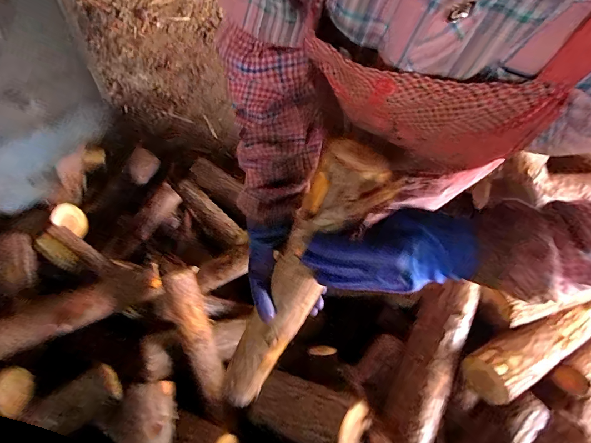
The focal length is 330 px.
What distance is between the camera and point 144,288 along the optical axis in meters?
0.842

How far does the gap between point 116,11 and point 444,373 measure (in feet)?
6.165

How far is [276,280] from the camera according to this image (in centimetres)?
42.2

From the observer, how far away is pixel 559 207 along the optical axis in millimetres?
323

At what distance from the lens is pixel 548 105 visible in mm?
236

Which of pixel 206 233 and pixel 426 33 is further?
pixel 206 233

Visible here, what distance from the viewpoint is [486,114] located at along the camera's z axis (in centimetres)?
25.3

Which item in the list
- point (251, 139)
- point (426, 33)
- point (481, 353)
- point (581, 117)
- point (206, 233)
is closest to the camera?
point (426, 33)

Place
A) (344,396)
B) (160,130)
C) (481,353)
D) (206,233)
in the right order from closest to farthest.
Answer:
(344,396) → (481,353) → (206,233) → (160,130)

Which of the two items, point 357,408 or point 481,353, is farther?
point 481,353

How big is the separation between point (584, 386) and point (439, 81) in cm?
101.7

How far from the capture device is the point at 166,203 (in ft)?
3.675

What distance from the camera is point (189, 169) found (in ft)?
4.170

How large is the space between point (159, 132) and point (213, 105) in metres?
0.272

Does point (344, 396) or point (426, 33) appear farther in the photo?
point (344, 396)

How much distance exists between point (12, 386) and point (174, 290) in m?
0.410

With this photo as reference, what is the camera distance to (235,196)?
126.8cm

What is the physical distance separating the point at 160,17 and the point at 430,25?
170.9 centimetres

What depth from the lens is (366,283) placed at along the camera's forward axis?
0.370 meters

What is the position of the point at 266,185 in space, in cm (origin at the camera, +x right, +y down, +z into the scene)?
(-3.7, -4.4, 40.4)

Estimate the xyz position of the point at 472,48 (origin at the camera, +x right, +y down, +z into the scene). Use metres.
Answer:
(0.105, -0.103, 0.208)

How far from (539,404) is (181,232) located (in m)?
1.089

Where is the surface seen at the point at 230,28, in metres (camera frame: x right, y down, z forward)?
(-0.067, -0.194, 0.331)
